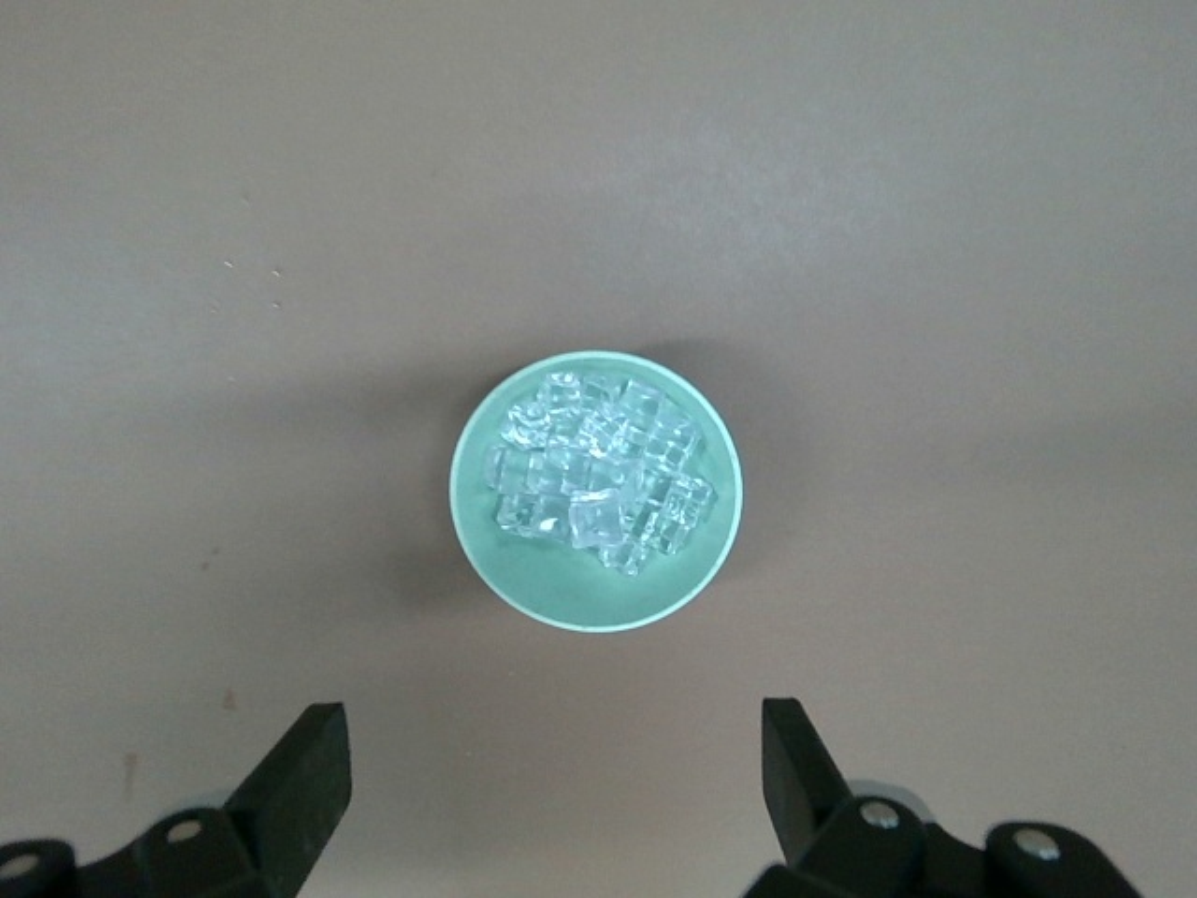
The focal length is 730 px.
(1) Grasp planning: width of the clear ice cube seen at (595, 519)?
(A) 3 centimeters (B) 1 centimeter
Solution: A
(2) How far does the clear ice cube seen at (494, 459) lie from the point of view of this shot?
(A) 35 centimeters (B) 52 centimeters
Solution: A
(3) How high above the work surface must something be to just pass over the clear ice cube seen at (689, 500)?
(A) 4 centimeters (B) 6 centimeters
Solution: A
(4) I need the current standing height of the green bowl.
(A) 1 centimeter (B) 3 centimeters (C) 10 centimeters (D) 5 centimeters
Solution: D
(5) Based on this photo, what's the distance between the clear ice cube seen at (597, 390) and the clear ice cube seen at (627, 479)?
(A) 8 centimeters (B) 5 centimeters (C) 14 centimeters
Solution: B
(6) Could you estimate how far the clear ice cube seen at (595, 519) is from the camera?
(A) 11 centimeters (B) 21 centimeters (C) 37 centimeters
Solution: C
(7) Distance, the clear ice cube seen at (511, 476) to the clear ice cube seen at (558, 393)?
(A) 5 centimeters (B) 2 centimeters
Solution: A
